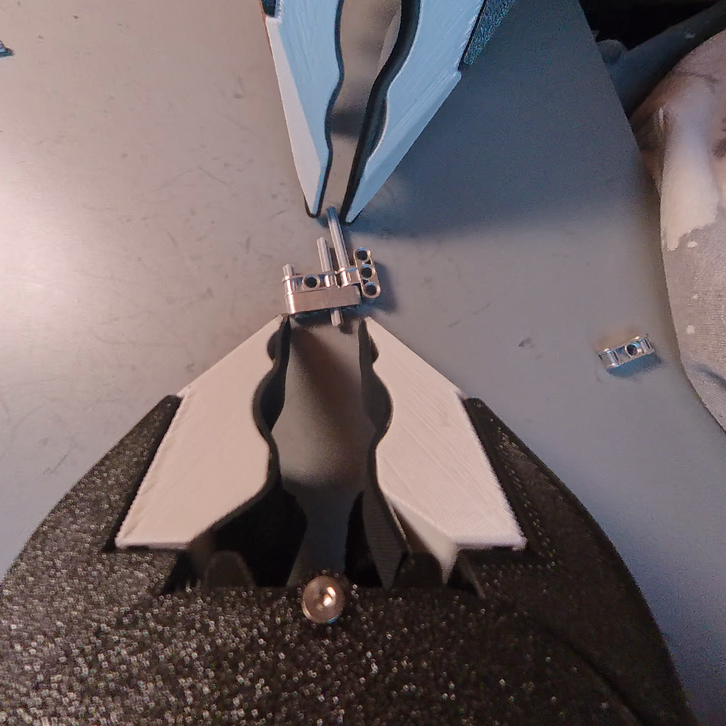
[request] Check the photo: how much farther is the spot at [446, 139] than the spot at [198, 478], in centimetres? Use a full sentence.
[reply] Behind the spot at [198, 478], at a greater camera distance, sits the spot at [446, 139], by 11.5 cm.
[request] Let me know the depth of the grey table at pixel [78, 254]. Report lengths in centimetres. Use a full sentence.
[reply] The estimated depth of the grey table at pixel [78, 254] from the camera is 14.6 cm.
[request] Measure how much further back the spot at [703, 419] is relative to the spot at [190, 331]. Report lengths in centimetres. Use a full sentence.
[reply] The extra depth of the spot at [703, 419] over the spot at [190, 331] is 2.9 cm.
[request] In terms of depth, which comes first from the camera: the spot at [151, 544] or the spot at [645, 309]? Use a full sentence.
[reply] Of the spot at [151, 544] and the spot at [645, 309], the shallower in depth is the spot at [151, 544].
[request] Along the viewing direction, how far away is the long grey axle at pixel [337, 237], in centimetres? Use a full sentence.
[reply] Judging by eye, the long grey axle at pixel [337, 237] is 16.2 cm from the camera.
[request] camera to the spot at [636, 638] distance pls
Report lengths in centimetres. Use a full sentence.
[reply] Relative to the camera, the spot at [636, 638] sits at a depth of 5.6 cm.
